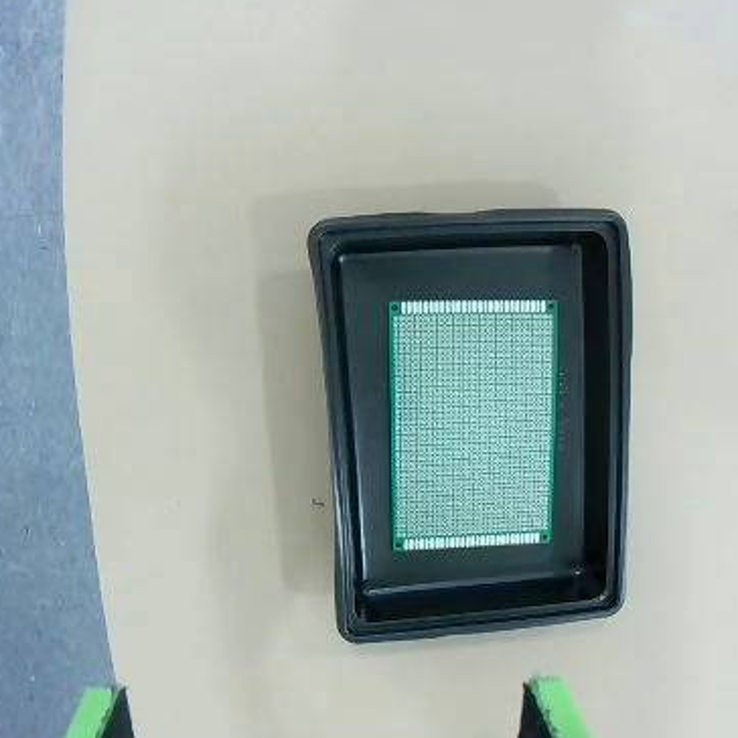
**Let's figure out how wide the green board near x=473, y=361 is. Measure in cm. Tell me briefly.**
It measures about 8 cm.

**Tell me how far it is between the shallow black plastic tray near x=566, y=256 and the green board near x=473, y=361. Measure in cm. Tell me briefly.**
It's about 7 cm.

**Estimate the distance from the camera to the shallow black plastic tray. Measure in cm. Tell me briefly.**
Somewhere near 32 cm.

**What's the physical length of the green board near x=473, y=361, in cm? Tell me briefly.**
Around 12 cm, longest side.

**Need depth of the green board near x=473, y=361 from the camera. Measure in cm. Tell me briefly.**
33 cm, roughly.

